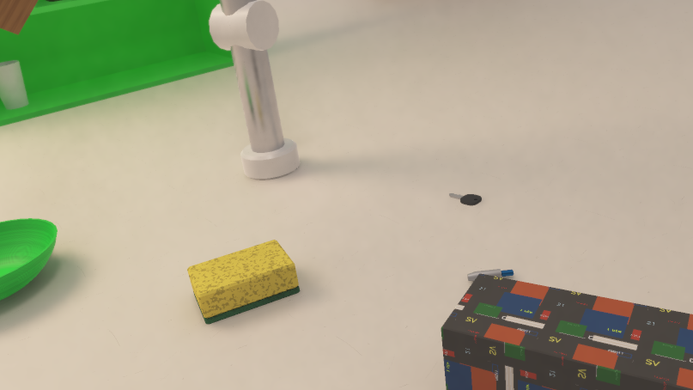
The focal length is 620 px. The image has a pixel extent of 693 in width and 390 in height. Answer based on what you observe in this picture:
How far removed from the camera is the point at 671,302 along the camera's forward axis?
0.488m

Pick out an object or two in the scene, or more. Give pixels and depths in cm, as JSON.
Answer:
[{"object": "key", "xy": [467, 198], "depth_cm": 69.3}, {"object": "plug", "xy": [491, 272], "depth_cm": 54.4}, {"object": "sponge", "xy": [243, 281], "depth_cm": 54.3}]

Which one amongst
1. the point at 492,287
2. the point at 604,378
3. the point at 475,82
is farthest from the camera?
the point at 475,82

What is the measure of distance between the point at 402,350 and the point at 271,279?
141 millimetres

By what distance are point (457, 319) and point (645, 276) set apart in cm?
22.8

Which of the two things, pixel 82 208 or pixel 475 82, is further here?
pixel 475 82

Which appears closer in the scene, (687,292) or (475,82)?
(687,292)

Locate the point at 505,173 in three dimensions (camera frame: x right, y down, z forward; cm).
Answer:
(19.2, -2.5, 74.7)

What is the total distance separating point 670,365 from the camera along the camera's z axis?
32.9 cm

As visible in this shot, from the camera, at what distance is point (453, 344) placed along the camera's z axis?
1.260ft

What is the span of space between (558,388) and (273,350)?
0.231 metres

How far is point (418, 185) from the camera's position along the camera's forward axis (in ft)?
2.466

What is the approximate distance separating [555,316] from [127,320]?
0.381 meters

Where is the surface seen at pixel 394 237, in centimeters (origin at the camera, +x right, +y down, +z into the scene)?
(5.0, 4.4, 64.1)

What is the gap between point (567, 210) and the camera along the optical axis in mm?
646

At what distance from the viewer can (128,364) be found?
0.506 meters

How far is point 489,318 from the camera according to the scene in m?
0.385

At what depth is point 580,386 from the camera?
0.347m
